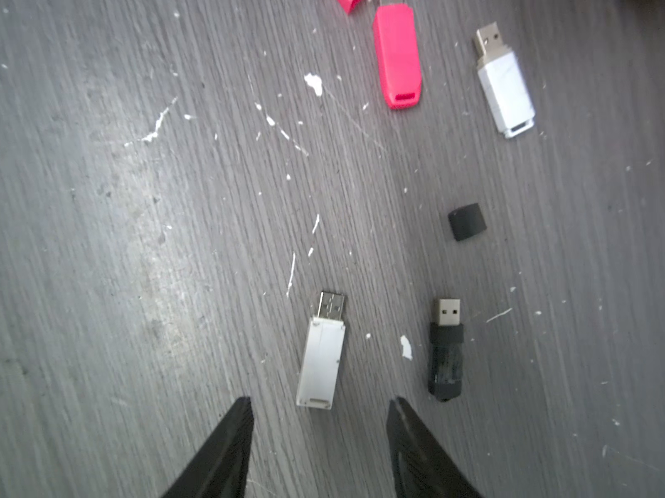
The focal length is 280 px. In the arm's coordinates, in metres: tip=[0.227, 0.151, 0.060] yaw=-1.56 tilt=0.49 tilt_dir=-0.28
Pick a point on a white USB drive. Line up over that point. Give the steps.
White USB drive: pixel (499, 75)
Going straight down, the gripper lands at: (315, 364)
Offset right in the image ≈ 0.094 m
Offset up in the image ≈ 0.136 m
Image right, in the arm's axes = (cos(yaw), sin(yaw)) = (cos(-1.56), sin(-1.56)) = (0.011, -1.000)
Image up, in the arm's axes = (-sin(yaw), cos(yaw)) = (1.000, 0.011)
Move = offset right × image right + offset up × image up = 0.094 × (0.011, -1.000) + 0.136 × (1.000, 0.011) = (0.137, -0.093) m
Goal = tip + move = (0.227, 0.151) + (0.137, -0.093) = (0.364, 0.058) m
Length of the move = √(0.137² + (-0.093)²) = 0.166 m
Lined up before the move (within 0.02 m)? 0.166 ≥ 0.02, so no
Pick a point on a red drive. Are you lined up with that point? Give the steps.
Red drive: pixel (394, 21)
Going straight down, the gripper lands at: (315, 364)
Offset right in the image ≈ 0.037 m
Offset up in the image ≈ 0.155 m
Image right, in the arm's axes = (cos(yaw), sin(yaw)) = (cos(-1.56), sin(-1.56)) = (0.011, -1.000)
Image up, in the arm's axes = (-sin(yaw), cos(yaw)) = (1.000, 0.011)
Move = offset right × image right + offset up × image up = 0.037 × (0.011, -1.000) + 0.155 × (1.000, 0.011) = (0.155, -0.035) m
Goal = tip + move = (0.227, 0.151) + (0.155, -0.035) = (0.382, 0.116) m
Length of the move = √(0.155² + (-0.035)²) = 0.159 m
Lined up (within 0.02 m)? 0.159 ≥ 0.02, so no
